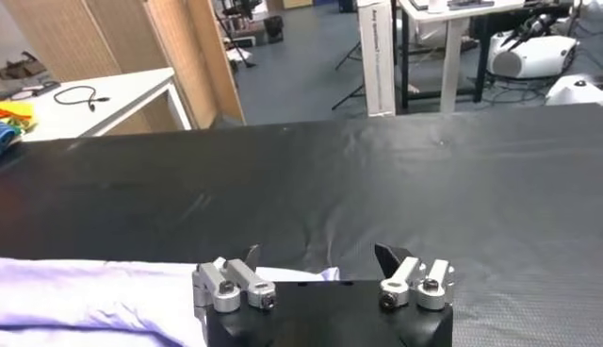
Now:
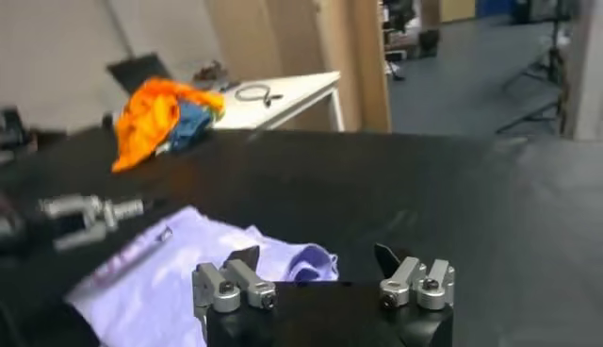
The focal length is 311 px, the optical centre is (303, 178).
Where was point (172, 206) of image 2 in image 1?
out of view
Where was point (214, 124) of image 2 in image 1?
[24, 137]
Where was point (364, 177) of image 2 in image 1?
[176, 171]
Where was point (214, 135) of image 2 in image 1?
[24, 149]
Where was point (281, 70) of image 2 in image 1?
[116, 64]
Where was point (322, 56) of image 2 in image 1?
[159, 47]
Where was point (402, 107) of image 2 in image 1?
[255, 93]
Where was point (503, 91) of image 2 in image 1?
[337, 73]
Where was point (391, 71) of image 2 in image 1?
[242, 58]
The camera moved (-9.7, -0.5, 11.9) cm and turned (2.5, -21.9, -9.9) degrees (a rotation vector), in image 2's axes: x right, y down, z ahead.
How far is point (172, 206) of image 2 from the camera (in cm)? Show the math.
In image 1: out of view, so can't triangulate
Estimated depth ≈ 57.5 cm
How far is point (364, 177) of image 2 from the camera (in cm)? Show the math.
In image 1: (176, 171)
Lens distortion: small
With the camera's turn undone = (176, 171) rotated by (-2.5, 21.9, 9.9) degrees = (303, 174)
Disparity in x = 303 - 364 = -61 px
Pixels from centre = 303 - 303 = 0 px
Depth = (focal length × move right - pixels from centre × move ahead) / disparity = (311 × (-9.7) - 0 × 11.9) / (-61) = (-3016.7 - 0) / (-61) = -3016.7 / (-61) = 49.5 cm
